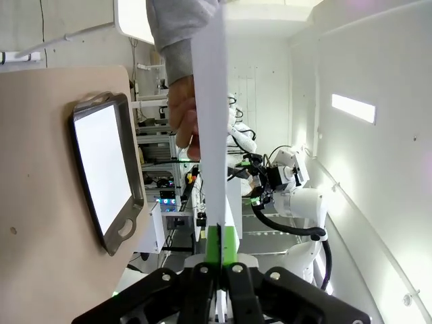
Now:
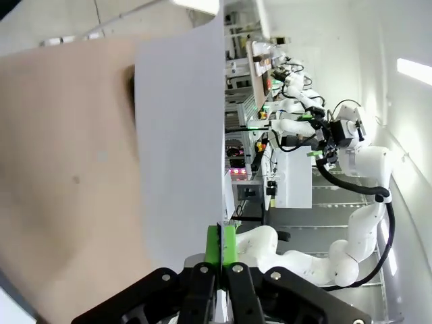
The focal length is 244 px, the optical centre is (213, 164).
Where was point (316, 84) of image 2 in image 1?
[247, 117]
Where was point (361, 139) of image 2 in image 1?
[298, 184]
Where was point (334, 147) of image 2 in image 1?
[270, 192]
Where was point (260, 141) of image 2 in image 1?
[190, 173]
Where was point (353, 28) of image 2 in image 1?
[289, 63]
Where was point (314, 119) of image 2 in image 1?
[252, 165]
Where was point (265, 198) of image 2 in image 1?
[195, 229]
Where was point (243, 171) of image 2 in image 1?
[173, 201]
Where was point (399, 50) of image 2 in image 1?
[333, 86]
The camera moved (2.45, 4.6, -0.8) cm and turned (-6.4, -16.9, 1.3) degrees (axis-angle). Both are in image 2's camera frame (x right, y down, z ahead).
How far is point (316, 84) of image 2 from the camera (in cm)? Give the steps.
Match in image 1: (247, 117)
Lens distortion: too large to triangulate
Depth by eye ≈ 459.7 cm
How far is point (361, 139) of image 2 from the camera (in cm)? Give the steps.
Match in image 1: (298, 184)
Lens distortion: too large to triangulate
Depth by eye ≈ 55.8 cm
